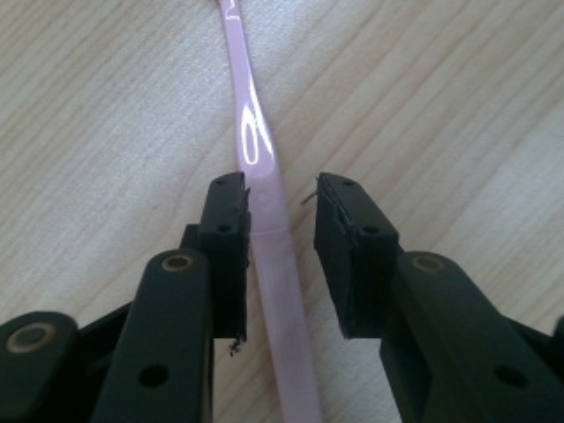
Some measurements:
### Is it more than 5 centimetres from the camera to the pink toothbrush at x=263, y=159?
yes

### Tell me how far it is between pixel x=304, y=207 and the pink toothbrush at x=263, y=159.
around 2.0 centimetres

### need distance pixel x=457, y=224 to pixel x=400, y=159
around 2.9 centimetres

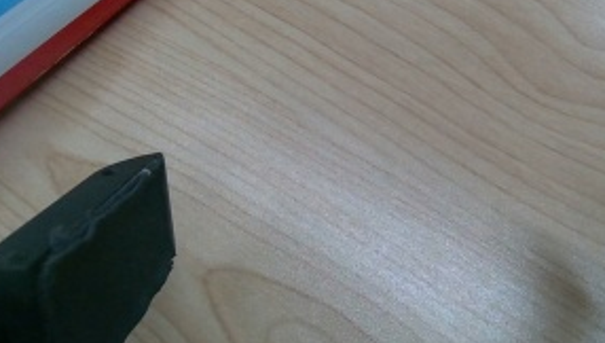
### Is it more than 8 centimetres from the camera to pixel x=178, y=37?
yes

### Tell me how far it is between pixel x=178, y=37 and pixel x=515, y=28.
around 10.8 centimetres

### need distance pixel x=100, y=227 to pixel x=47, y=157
around 7.8 centimetres

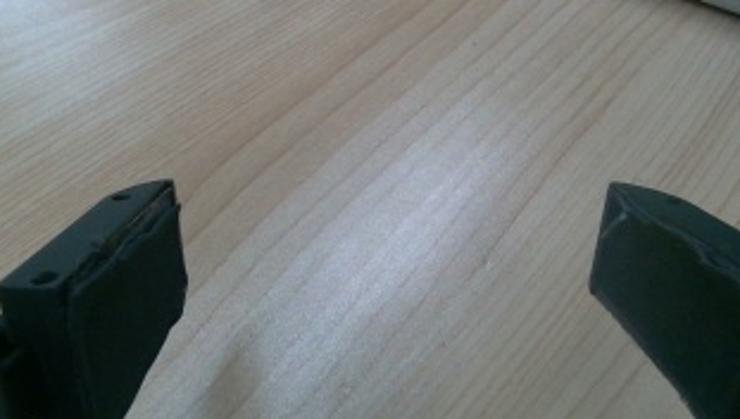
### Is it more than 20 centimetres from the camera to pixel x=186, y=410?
no

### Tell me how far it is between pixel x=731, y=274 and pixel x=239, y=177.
around 12.1 centimetres

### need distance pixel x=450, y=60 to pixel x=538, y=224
around 6.7 centimetres

